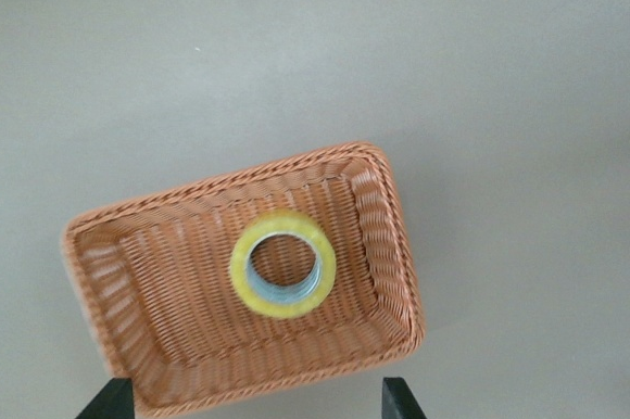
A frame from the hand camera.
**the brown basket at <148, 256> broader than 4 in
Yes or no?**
Yes.

